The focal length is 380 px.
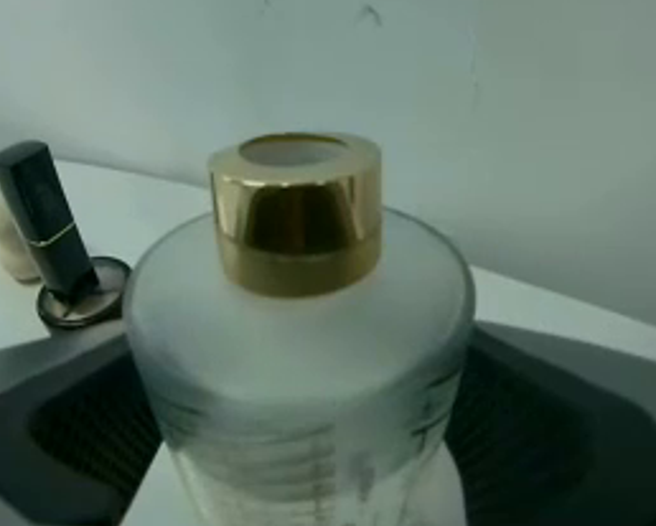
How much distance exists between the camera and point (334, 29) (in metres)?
0.171

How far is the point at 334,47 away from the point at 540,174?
0.130m

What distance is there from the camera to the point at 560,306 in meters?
0.191

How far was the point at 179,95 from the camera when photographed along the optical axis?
229 mm

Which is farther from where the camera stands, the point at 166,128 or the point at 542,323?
the point at 166,128

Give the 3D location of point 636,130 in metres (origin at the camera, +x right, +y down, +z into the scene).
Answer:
(0.157, -0.054, 0.158)

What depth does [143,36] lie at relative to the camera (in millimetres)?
209

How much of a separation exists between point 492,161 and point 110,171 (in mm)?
288

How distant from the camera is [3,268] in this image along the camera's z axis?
213 mm

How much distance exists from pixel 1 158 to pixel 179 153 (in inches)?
6.00

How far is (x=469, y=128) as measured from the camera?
18.4 centimetres

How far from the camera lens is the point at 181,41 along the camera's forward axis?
20.3 centimetres

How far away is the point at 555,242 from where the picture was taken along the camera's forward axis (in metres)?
0.210

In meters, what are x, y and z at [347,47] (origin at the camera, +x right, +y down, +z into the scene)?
(0.011, -0.110, 0.175)

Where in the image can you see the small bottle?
(296, 362)

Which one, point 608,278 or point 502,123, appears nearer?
point 502,123

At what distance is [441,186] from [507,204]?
1.50 inches

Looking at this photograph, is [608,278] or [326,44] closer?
[326,44]
